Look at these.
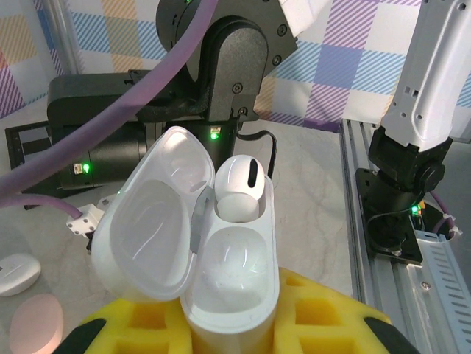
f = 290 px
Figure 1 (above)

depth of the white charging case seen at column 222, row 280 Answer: 6.6 centimetres
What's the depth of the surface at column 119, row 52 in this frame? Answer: 75.0 centimetres
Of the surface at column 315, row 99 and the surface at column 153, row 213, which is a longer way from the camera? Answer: The surface at column 315, row 99
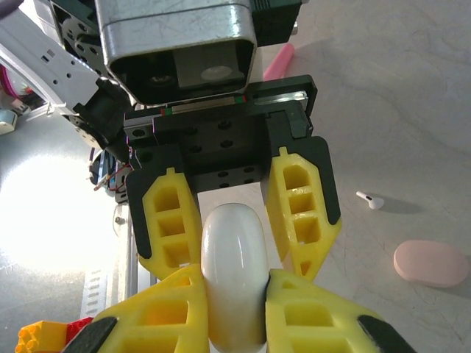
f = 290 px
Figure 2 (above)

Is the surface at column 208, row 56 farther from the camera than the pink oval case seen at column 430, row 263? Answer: No
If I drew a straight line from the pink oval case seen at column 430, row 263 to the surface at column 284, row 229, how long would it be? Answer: 23.2 centimetres
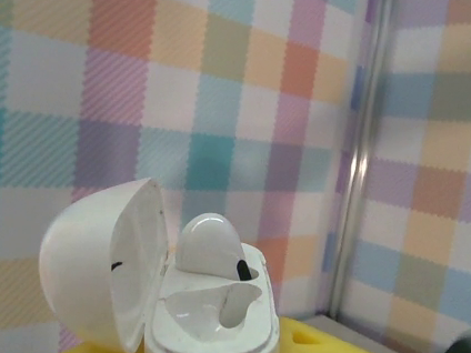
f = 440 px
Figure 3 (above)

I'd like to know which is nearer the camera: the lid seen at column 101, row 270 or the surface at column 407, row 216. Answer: The lid seen at column 101, row 270
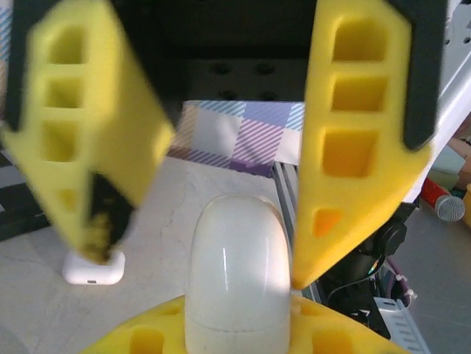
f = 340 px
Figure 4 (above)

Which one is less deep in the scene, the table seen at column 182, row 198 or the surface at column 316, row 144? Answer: The surface at column 316, row 144
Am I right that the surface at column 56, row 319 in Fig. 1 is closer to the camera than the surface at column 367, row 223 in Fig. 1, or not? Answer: Yes
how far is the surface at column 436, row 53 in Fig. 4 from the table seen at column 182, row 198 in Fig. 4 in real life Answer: 47.5 centimetres
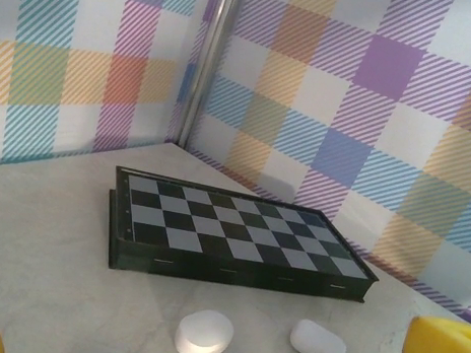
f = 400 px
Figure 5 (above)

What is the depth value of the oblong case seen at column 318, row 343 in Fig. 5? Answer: 42.1 centimetres
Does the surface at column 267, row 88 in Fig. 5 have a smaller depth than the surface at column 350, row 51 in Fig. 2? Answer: No
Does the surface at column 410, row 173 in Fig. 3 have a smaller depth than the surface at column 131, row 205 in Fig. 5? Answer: No
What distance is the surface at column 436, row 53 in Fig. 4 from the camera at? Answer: 6.7 centimetres
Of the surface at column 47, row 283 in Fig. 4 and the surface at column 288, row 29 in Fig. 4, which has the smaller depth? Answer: The surface at column 288, row 29 in Fig. 4
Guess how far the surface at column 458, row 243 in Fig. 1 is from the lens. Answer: 42.2 centimetres
